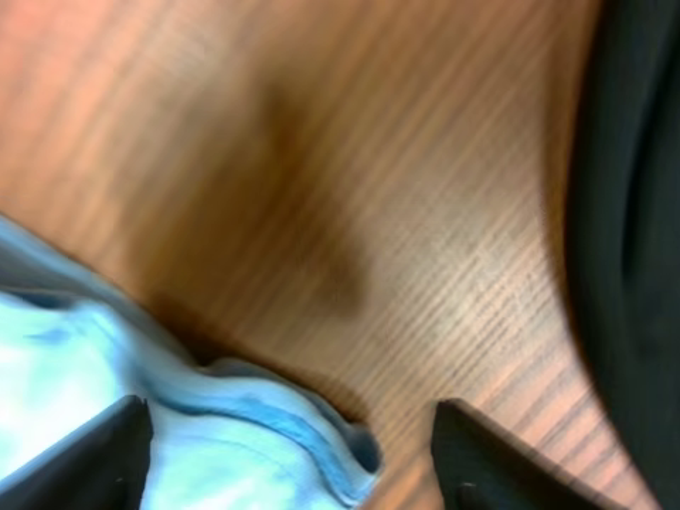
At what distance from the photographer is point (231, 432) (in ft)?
0.405

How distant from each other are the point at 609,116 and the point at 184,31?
0.095 meters

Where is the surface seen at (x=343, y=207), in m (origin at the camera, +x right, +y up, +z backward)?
(0.001, 0.011, -0.111)

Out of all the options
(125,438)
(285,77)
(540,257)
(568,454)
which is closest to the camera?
(125,438)

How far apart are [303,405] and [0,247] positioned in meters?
0.087

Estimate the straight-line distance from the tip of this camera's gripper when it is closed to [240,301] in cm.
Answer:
3.5

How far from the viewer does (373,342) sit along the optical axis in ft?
0.410

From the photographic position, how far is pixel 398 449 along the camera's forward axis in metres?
0.139

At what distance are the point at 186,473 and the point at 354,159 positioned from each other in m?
0.099

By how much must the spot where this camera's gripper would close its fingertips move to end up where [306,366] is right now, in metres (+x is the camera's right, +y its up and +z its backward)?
(0.001, 0.004, -0.031)

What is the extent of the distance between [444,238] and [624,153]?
0.143 ft

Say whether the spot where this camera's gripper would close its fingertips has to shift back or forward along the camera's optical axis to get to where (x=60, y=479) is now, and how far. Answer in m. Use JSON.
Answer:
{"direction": "back", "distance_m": 0.037}

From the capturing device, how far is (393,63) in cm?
10.1

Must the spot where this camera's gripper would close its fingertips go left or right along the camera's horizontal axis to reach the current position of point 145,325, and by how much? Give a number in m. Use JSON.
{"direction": "left", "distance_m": 0.040}

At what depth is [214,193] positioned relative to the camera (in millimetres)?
106

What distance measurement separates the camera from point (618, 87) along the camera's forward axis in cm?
10.7

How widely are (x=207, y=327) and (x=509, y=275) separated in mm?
79

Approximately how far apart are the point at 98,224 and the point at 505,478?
0.097 meters

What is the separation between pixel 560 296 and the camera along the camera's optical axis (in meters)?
0.127

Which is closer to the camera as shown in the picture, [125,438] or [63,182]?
[125,438]

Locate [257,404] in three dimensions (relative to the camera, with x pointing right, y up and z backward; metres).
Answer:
(-0.022, -0.040, -0.121)

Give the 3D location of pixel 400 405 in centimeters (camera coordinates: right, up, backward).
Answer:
(1.7, -4.3, -13.3)

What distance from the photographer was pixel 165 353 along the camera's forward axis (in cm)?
11.4

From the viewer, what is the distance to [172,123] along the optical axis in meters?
0.099

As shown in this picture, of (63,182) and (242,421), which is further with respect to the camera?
(242,421)

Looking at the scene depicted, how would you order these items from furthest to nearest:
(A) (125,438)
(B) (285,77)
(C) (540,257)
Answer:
(C) (540,257), (B) (285,77), (A) (125,438)
